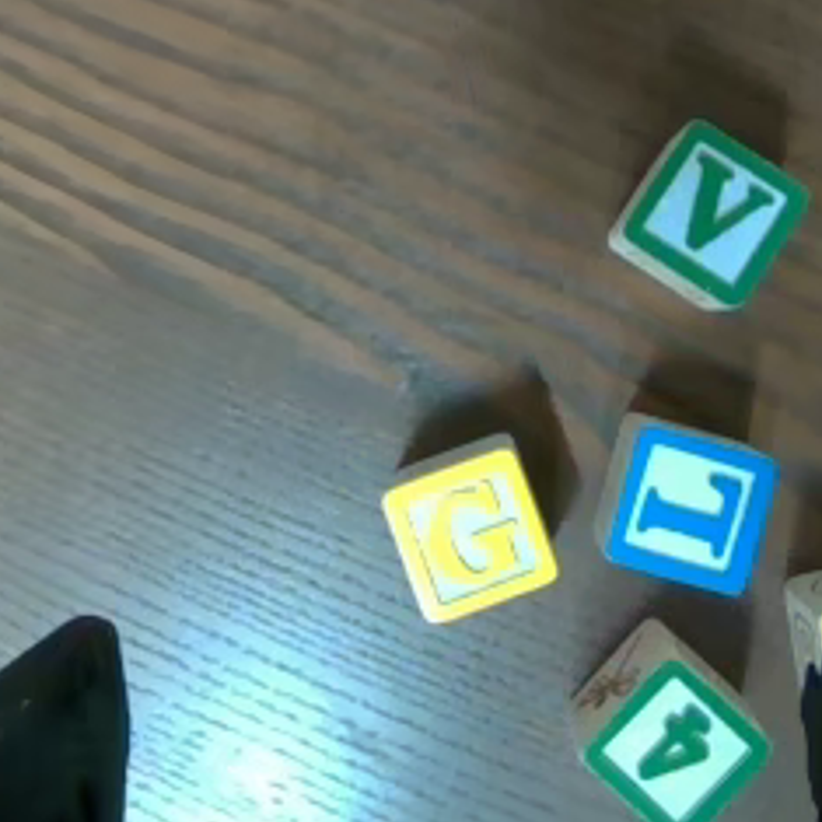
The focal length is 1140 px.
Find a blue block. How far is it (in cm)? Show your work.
Position in the image: (697, 480)
Edge pixels: (616, 486), (764, 529)
Apparent size = √((764 - 616)² + (529 - 486)²) = 154 px
Physical size ≈ 3.2 cm
Distance = focal length × physical size / apparent size = 1140 × 3.2 / 154 = 23.7 cm
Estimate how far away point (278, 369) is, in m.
0.271
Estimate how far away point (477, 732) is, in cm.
26.8
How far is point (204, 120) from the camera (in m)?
0.273
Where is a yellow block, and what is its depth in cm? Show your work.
Position in the image: (463, 508)
Edge pixels: (443, 463), (495, 603)
Apparent size = √((495 - 443)² + (603 - 463)²) = 149 px
Physical size ≈ 3.2 cm
Distance = focal length × physical size / apparent size = 1140 × 3.2 / 149 = 24.5 cm
